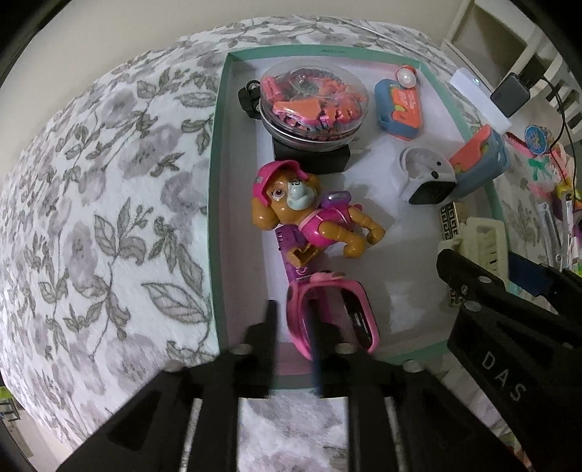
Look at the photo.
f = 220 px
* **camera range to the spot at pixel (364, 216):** 128 mm
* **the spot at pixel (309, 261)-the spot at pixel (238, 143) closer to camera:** the spot at pixel (309, 261)
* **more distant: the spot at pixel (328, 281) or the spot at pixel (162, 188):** the spot at pixel (162, 188)
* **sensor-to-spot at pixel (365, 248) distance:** 119 mm
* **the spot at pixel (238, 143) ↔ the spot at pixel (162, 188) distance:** 74 mm
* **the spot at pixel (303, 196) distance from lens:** 118 mm
